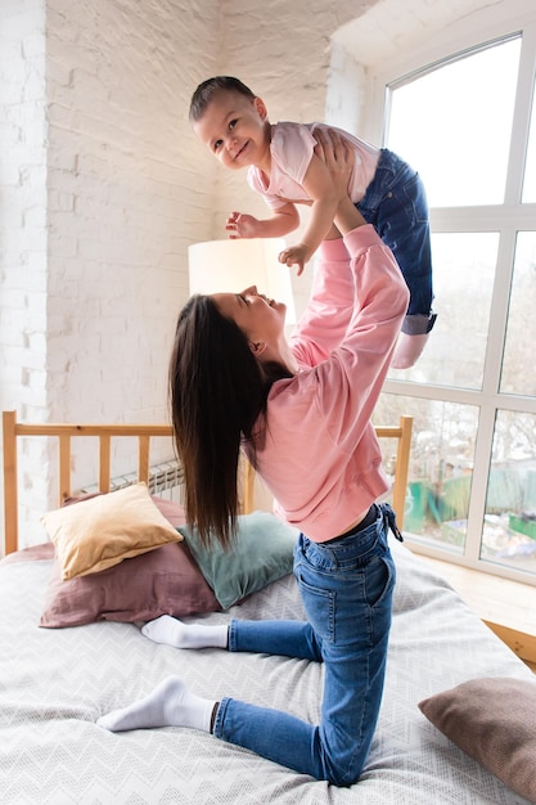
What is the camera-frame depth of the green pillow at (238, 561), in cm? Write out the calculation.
Edges: (205, 580), (294, 530)
Real span parallel to the image plane ≈ 30.6 cm
Span in pixels = √((294 − 205)² + (580 − 530)²) = 102 px
Focal length ≈ 550 px
Depth = focal length × real span / span in pixels = 550 × 30.6 / 102 = 165.0 cm
